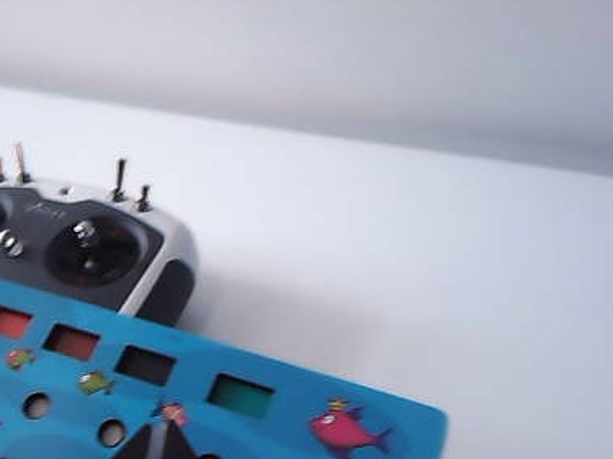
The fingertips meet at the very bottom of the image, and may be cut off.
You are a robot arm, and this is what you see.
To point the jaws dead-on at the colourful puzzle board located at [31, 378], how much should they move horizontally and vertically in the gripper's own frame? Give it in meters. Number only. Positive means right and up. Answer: [-0.066, -0.082]
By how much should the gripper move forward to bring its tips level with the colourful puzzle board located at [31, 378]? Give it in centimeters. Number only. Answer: 17.2
